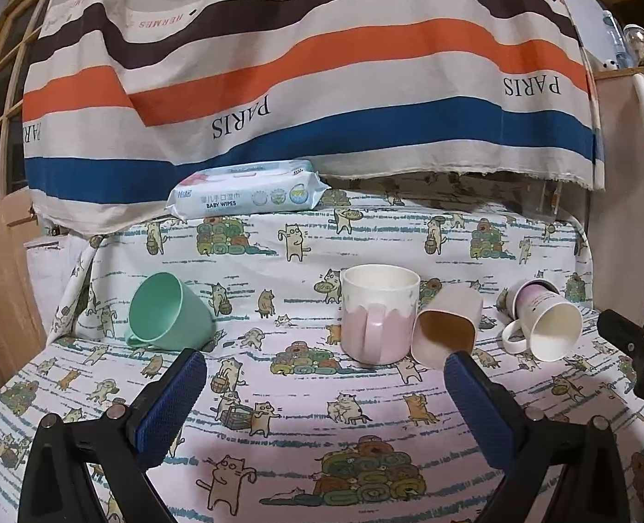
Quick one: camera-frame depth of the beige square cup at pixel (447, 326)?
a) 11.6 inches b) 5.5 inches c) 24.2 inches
a
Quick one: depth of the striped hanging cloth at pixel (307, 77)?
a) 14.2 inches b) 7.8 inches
a
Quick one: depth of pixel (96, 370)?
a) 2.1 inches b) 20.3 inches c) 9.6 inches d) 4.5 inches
c
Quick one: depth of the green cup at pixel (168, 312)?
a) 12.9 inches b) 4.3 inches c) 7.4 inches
a
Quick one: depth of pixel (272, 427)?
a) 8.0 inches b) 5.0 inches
a
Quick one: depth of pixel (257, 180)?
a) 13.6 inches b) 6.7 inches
a
